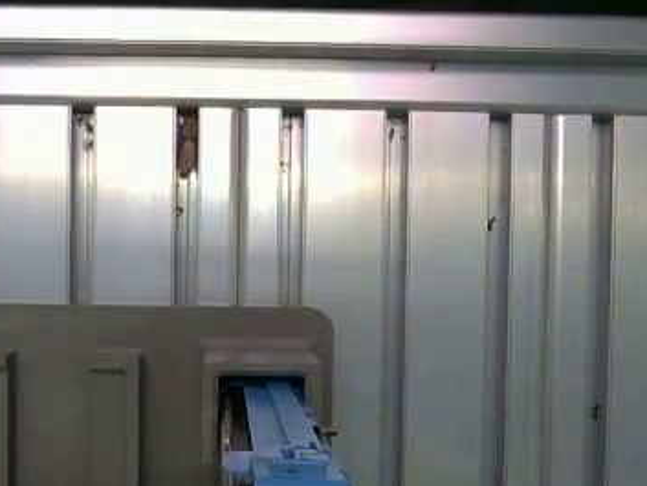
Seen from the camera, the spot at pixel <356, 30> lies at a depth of 284 millimeters.
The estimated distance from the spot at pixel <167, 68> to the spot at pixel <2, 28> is 65 millimeters.
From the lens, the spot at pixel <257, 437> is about 165 millimeters away.
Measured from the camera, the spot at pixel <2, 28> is 267 millimeters away.
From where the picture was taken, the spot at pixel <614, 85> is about 296 millimeters away.
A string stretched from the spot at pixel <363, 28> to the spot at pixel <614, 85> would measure 100 millimeters.
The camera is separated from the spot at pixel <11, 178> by 267 millimeters.
